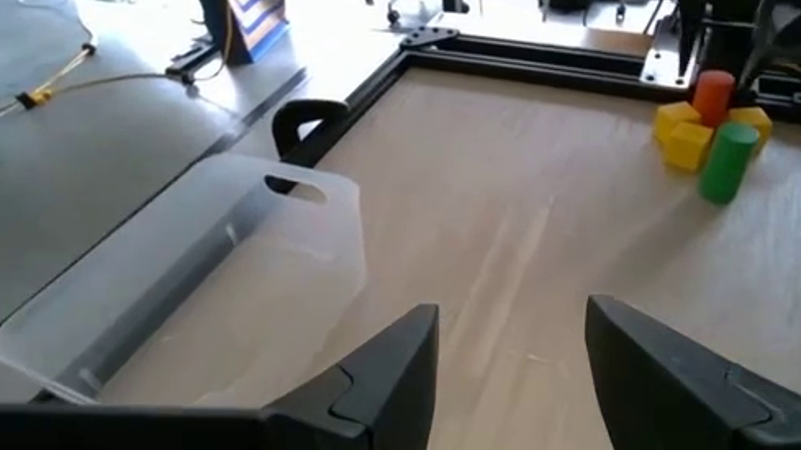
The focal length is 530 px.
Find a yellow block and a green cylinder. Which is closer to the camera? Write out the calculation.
Yellow block: at (685, 151), depth: about 47.8 cm
Green cylinder: at (736, 136), depth: about 41.0 cm
Comparison: 41.0 < 47.8
Closer: green cylinder
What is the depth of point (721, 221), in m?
0.434
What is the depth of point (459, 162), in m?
0.515
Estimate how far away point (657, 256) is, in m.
0.412
